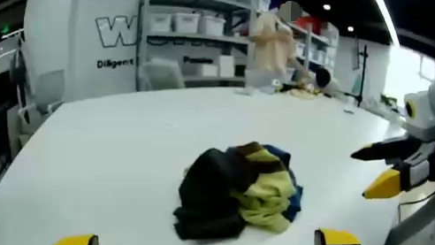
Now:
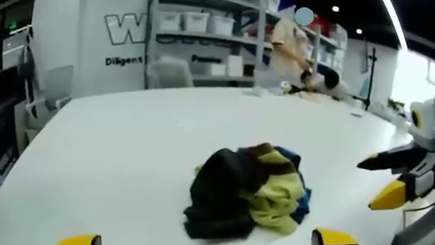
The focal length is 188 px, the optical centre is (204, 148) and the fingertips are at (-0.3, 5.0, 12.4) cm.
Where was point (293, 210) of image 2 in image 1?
[284, 208]
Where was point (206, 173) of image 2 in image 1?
[194, 174]
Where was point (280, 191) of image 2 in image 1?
[270, 190]
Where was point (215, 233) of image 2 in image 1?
[205, 233]
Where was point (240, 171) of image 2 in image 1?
[229, 170]
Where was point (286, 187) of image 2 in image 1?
[276, 185]
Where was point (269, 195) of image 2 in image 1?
[259, 193]
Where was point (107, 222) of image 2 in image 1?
[99, 224]
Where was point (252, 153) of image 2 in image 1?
[241, 152]
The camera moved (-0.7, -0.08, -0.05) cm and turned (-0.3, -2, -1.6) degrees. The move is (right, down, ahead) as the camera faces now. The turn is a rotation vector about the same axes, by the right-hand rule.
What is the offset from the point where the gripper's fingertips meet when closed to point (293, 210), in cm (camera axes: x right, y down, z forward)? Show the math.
Match in image 1: (284, 208)
Lens distortion: too large to triangulate
Estimated depth ~ 24.1 cm
Right of the camera ~ 12.8 cm
Down from the camera ~ 9.0 cm
From the fingertips = (right, down, depth) - fingertips = (12.8, 9.0, 24.1) - (-0.3, 5.0, 12.4) = (13.1, 4.0, 11.7) cm
If I closed now, would that point be between the fingertips? no
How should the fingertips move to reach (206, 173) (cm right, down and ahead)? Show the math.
Match in image 1: (194, 174)
Lens distortion: small
Without the rotation = (194, 174) rotated by (0.3, 2, 1.6) degrees = (200, 173)
Shift in x = 200 - 206 = -6 px, too small to triangulate
Estimated depth ~ 24.7 cm
Right of the camera = (x - centre x) * depth / focal length = (206 - 204) * 24.7 / 188 = 0.3 cm
Down from the camera = (y - centre y) * depth / focal length = (173 - 148) * 24.7 / 188 = 3.3 cm
From the fingertips = (right, down, depth) - fingertips = (0.3, 3.3, 24.7) - (-0.3, 5.0, 12.4) = (0.6, -1.7, 12.3) cm
If I closed now, would that point be between the fingertips? no
